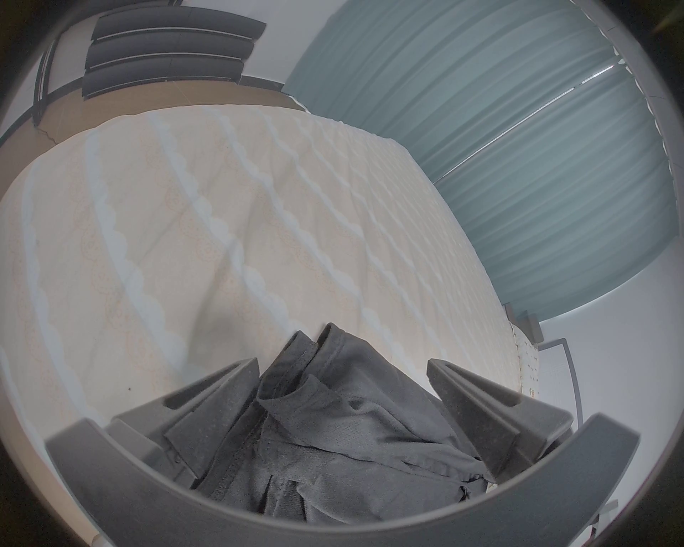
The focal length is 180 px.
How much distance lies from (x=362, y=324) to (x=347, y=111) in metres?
1.818

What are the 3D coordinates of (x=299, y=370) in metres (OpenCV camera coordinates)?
(-0.031, 0.073, 0.127)

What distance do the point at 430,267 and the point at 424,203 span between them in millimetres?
336

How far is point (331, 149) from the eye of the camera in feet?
1.065

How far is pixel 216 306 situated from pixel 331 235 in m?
0.149

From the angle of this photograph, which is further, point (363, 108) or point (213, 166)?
point (363, 108)

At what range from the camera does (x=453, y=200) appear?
1.235m

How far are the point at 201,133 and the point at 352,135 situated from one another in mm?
420

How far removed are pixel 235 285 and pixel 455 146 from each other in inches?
62.17

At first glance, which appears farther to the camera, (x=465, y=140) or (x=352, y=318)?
(x=465, y=140)

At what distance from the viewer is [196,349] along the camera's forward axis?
9.5 cm

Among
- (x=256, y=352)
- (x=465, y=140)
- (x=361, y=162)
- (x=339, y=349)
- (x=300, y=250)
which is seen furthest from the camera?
(x=465, y=140)

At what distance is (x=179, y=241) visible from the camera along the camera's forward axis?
0.366 ft

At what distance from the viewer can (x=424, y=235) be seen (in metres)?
0.431

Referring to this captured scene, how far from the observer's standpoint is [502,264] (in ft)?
4.185

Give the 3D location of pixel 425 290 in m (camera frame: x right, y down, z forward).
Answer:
(0.151, 0.032, 0.314)

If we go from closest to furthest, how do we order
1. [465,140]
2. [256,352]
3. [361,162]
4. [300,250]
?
[256,352]
[300,250]
[361,162]
[465,140]

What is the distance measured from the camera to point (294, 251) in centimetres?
17.9

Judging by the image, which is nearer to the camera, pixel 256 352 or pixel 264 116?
pixel 256 352

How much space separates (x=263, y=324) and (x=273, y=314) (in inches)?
0.45

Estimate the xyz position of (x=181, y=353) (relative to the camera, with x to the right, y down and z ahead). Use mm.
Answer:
(-99, 50, 88)

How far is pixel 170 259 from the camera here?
0.340 feet

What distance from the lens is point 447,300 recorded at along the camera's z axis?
36.9 cm
